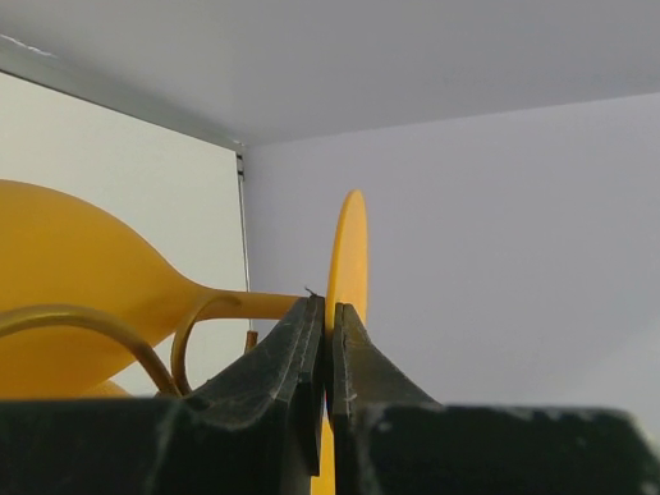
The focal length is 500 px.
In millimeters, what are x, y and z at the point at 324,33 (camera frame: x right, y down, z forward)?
(-6, -213, 500)

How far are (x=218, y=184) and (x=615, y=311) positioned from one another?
680mm

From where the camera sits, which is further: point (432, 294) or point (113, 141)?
point (432, 294)

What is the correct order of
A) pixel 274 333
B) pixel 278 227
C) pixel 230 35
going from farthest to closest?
pixel 278 227 > pixel 230 35 > pixel 274 333

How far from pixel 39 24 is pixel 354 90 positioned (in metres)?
0.369

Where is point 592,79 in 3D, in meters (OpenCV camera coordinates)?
(0.365, -0.233, 0.680)

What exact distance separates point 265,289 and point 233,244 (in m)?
0.137

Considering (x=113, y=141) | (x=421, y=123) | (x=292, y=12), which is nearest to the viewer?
(x=292, y=12)

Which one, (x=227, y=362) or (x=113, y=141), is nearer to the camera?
(x=113, y=141)

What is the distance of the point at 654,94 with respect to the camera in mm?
755

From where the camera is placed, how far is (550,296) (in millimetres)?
821

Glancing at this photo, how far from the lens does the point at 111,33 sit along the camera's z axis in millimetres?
477

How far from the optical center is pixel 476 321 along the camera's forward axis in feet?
2.791

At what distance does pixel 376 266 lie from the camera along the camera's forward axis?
2.924 ft

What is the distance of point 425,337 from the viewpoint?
87.3 centimetres

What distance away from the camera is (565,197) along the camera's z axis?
802mm

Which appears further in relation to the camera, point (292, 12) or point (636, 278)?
point (636, 278)

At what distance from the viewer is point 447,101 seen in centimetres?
74.4

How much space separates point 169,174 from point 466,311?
0.525m

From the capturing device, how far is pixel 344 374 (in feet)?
0.290

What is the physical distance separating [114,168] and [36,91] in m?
0.117

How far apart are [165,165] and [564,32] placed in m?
0.512

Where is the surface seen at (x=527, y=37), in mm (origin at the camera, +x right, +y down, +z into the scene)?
(213, -226, 532)
